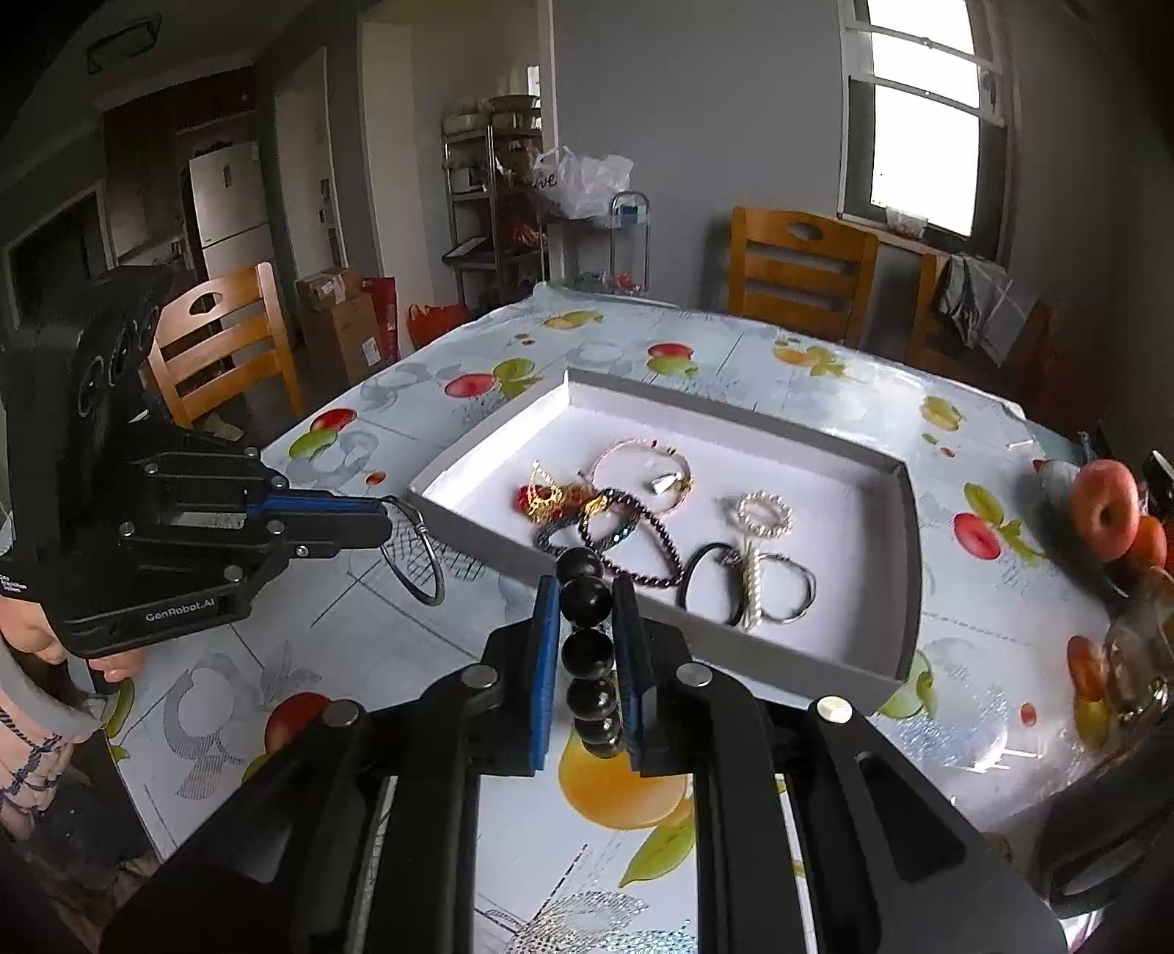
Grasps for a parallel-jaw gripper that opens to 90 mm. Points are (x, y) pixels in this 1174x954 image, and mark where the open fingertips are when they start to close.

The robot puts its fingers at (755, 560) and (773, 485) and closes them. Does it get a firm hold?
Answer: No

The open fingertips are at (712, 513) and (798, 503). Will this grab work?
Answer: Yes

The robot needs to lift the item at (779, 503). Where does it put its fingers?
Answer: [[719, 505], [806, 532]]

